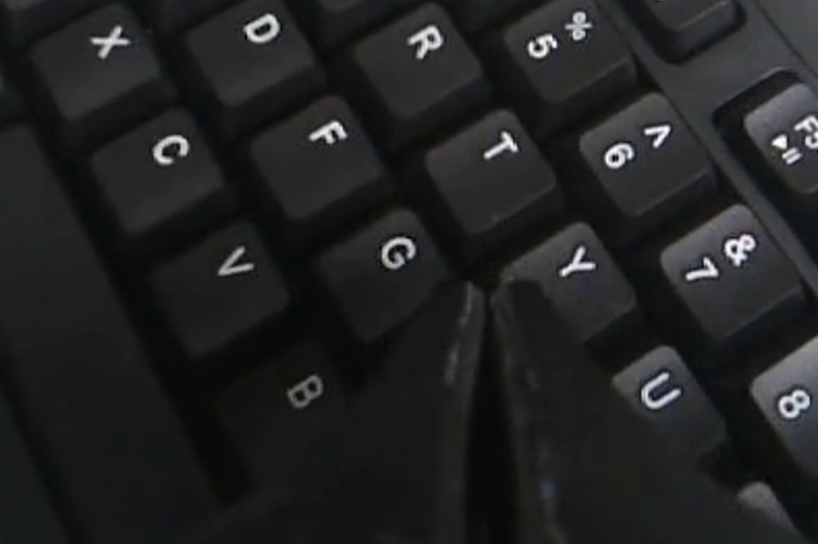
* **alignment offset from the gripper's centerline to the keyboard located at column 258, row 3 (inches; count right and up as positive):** (-1.2, 1.5)
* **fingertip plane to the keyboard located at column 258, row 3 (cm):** 4.1
